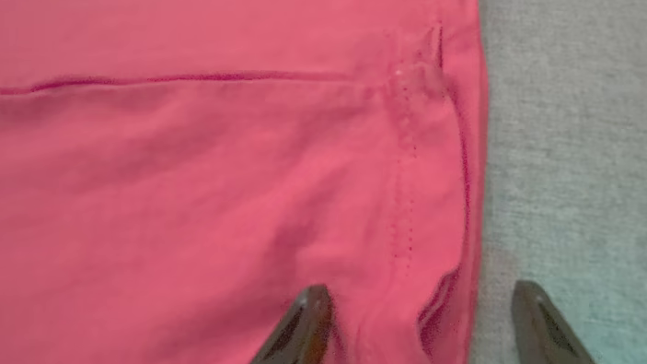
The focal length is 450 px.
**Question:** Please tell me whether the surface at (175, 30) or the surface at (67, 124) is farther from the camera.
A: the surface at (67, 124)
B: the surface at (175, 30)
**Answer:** B

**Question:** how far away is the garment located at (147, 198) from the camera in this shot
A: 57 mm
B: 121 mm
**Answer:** B

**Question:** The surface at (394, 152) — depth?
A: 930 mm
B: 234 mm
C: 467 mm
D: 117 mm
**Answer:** D

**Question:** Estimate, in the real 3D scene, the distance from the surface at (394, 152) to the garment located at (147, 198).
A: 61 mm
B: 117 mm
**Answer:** A

